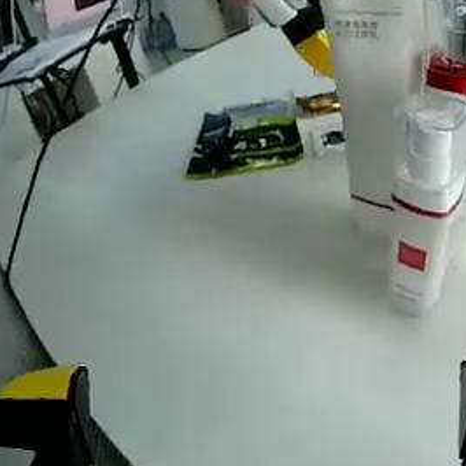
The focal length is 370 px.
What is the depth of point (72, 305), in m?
0.250
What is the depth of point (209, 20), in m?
3.404
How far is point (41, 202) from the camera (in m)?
0.389
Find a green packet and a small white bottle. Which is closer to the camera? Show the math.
Green packet: at (240, 139), depth ≈ 39.2 cm
Small white bottle: at (428, 174), depth ≈ 13.7 cm
Comparison: 13.7 < 39.2
Answer: small white bottle
